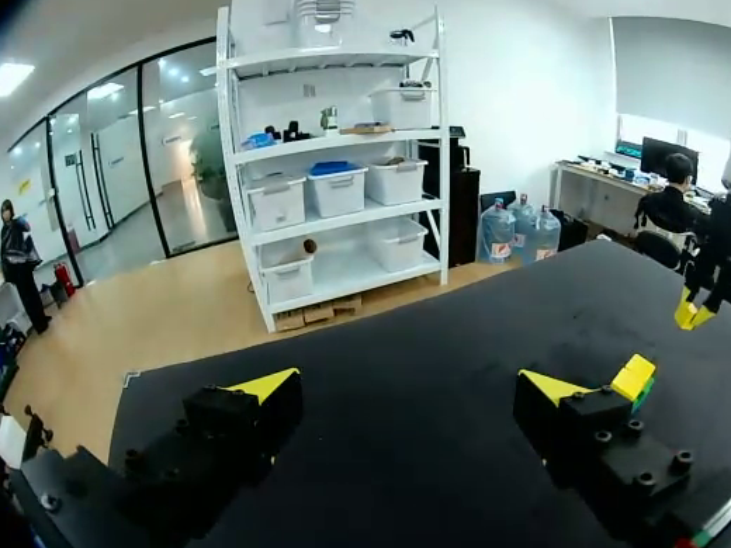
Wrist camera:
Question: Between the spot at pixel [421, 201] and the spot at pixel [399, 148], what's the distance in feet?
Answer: 1.7 ft

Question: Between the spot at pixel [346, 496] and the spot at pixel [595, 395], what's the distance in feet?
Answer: 0.8 ft

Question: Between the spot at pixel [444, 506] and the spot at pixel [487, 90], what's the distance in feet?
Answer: 8.0 ft

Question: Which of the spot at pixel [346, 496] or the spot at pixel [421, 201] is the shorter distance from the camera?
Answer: the spot at pixel [346, 496]

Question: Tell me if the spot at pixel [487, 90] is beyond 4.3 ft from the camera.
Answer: yep

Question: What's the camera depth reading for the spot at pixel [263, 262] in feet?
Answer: 5.1 ft

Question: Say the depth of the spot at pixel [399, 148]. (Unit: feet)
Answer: 6.0 ft

